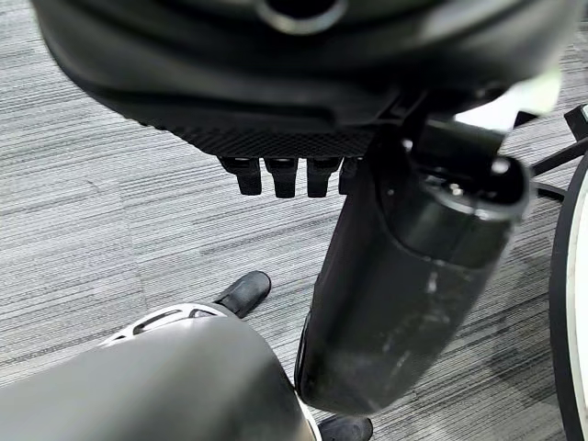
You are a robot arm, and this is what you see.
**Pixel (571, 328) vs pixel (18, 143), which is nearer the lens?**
Pixel (571, 328), it seems.

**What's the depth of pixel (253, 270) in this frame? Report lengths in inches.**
It's about 23.5 inches away.

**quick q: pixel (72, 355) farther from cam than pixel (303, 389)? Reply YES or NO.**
YES

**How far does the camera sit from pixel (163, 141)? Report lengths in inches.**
About 24.7 inches from the camera.

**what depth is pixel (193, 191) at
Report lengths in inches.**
About 24.1 inches from the camera.

